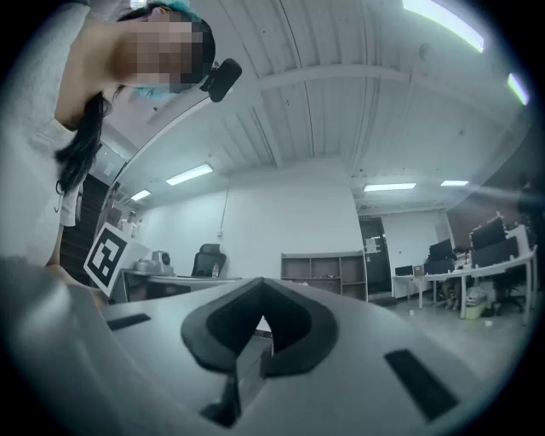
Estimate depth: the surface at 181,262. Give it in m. 1.937 m
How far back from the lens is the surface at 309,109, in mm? 1298 mm
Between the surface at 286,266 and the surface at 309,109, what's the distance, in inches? 77.0 in
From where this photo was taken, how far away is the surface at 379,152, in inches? 65.8 in
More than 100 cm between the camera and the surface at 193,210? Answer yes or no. Yes
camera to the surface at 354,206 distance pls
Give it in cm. 146.9 cm
